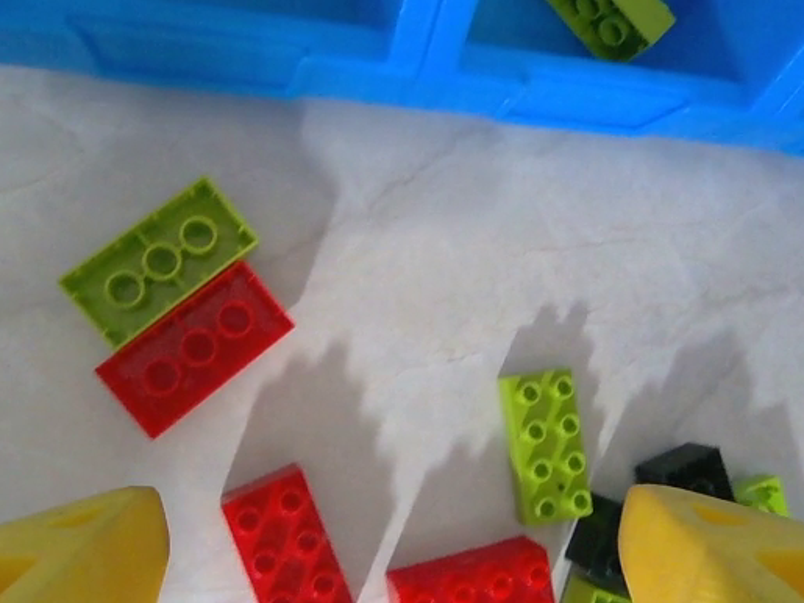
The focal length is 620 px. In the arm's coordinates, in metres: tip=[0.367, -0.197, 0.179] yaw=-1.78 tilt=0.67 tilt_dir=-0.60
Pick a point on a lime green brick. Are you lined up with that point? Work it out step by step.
Lime green brick: at (158, 263)
Going straight down, the gripper lands at: (275, 441)
Gap right in the picture: about -0.045 m
Gap up in the picture: about 0.066 m
Picture right, in the arm's axes = (cos(yaw), sin(yaw)) = (cos(-1.78), sin(-1.78)) = (-0.208, -0.978)
Picture up, in the arm's axes = (-sin(yaw), cos(yaw)) = (0.978, -0.208)
Move = gap right * picture right + gap up * picture up = -0.045 * (-0.208, -0.978) + 0.066 * (0.978, -0.208) = (0.074, 0.030) m
Target = tip + move = (0.367, -0.197) + (0.074, 0.030) = (0.441, -0.167) m
Distance to move = sqrt(0.074^2 + 0.030^2) = 0.080 m
Lined up (within 0.02 m)? 0.080 >= 0.02, so no
